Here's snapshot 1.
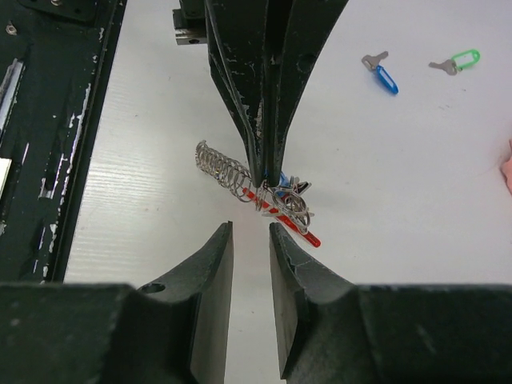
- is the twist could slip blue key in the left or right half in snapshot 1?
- right
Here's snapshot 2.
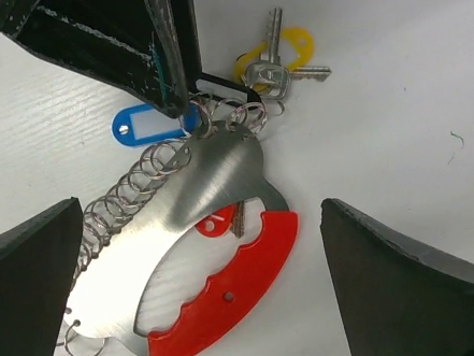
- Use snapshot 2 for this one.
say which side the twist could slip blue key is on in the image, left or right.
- left
